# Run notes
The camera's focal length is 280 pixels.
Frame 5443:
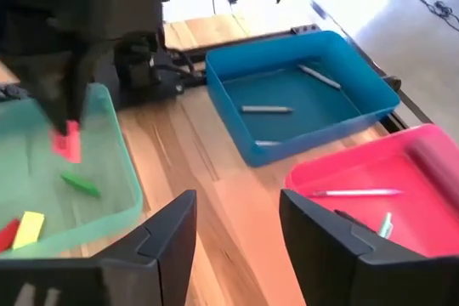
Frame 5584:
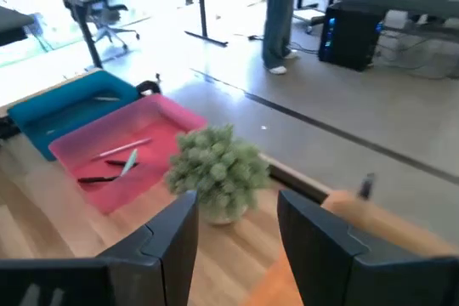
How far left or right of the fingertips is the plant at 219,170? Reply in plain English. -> The horizontal offset in the image from the tool tip to the plant at 219,170 is 0.7 cm to the left.
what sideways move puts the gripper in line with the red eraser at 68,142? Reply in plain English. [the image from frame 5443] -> Compared with the fingertips, the red eraser at 68,142 sits off to the side by 13.3 cm to the left.
